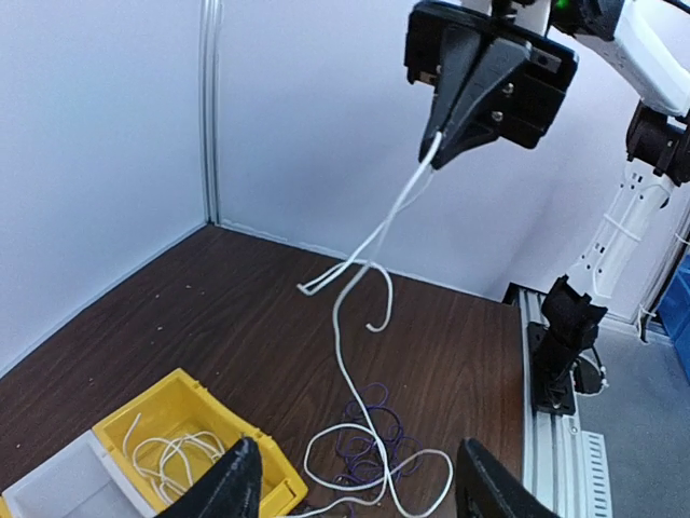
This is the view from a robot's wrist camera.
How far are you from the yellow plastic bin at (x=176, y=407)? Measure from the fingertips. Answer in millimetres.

about 337 mm

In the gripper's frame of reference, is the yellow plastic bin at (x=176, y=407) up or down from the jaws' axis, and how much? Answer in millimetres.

down by 194 mm

